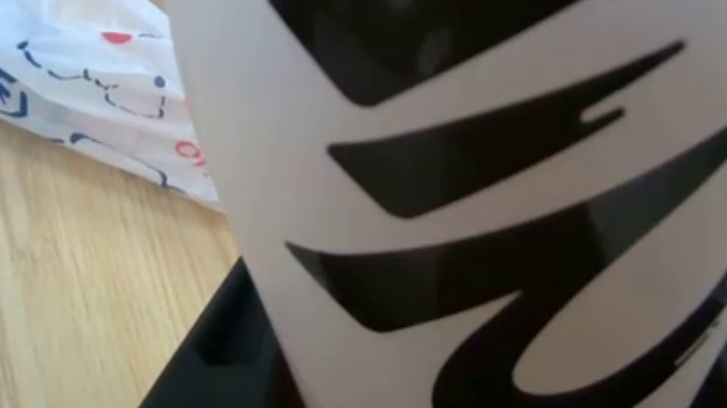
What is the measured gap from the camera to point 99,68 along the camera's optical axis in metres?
0.238

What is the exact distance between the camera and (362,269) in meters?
0.060

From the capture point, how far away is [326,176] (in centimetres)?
5.6

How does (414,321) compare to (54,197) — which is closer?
(414,321)

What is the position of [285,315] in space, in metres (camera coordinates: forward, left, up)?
(0.072, 0.009, -0.013)

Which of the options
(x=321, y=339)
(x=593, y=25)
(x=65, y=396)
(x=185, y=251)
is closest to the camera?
(x=593, y=25)

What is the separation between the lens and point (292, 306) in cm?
7.0

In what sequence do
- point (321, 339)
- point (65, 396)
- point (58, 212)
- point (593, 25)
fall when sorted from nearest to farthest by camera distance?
point (593, 25) → point (321, 339) → point (65, 396) → point (58, 212)

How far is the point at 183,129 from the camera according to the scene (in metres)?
0.268

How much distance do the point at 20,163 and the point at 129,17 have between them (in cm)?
7.4

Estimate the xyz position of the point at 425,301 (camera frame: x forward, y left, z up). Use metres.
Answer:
(0.060, -0.007, -0.010)

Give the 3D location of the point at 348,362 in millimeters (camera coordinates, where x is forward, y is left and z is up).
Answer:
(70, 2, -19)

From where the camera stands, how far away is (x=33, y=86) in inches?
9.08

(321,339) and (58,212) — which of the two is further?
(58,212)

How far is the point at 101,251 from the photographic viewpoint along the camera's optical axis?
0.250 m

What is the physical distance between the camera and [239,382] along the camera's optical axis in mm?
80

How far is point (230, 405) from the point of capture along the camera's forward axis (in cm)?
7.6

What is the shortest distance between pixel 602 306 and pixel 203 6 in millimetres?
48

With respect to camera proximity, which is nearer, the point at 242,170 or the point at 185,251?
the point at 242,170

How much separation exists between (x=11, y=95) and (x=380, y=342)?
221 millimetres

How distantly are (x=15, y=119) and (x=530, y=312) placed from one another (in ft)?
0.782

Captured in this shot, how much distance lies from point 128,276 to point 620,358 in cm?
22.6

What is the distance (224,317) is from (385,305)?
3.8cm
